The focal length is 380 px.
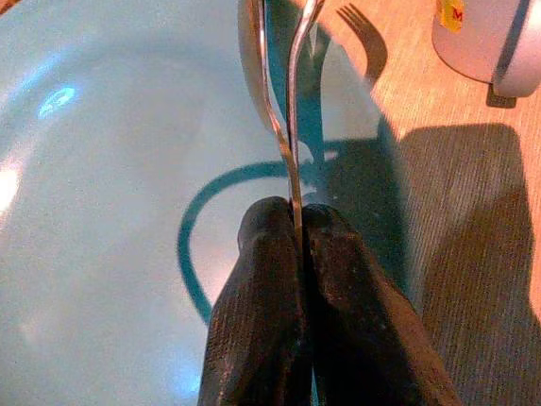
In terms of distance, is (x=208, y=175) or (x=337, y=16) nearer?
(x=208, y=175)

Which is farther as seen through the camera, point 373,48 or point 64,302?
point 373,48

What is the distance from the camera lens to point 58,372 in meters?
0.14

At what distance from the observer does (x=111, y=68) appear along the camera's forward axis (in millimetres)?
157

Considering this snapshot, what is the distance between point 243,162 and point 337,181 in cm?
3.7

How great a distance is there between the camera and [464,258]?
15.6 cm

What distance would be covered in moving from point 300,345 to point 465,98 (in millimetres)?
174

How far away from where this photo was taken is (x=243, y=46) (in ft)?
0.33

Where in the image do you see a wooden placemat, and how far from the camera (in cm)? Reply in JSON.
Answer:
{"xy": [453, 204], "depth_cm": 16.7}

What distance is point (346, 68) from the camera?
0.10 metres

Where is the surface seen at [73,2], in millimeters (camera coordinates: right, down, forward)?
(-80, -82, 151)

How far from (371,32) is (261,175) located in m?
0.15

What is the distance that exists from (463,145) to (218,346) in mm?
160

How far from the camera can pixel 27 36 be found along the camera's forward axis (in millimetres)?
157

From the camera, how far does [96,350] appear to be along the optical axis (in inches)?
5.41

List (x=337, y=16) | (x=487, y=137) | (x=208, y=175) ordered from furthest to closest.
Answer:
(x=337, y=16), (x=487, y=137), (x=208, y=175)

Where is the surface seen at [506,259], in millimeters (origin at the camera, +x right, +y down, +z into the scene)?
(93, 22, 152)

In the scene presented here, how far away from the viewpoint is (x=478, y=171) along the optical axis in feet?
0.56
